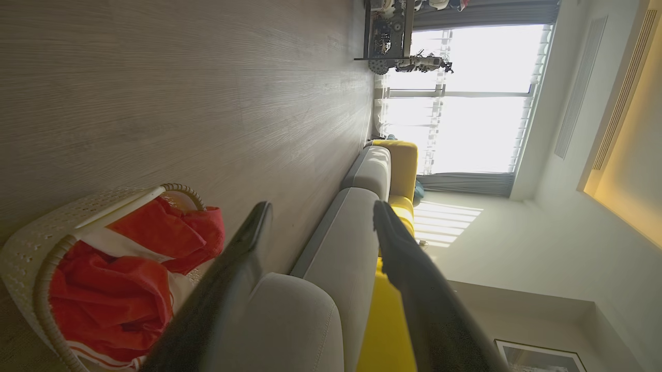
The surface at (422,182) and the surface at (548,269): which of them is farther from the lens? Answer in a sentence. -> Depth comparison of the surface at (422,182) and the surface at (548,269): the farther is the surface at (422,182).
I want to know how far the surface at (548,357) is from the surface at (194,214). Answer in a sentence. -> The distance of the surface at (548,357) from the surface at (194,214) is about 10.1 ft.
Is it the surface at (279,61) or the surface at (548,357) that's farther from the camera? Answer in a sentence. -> When the surface at (279,61) and the surface at (548,357) are compared by camera distance, the farther is the surface at (548,357).
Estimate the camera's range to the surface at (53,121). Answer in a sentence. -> The surface at (53,121) appears at a camera distance of 1.1 ft.
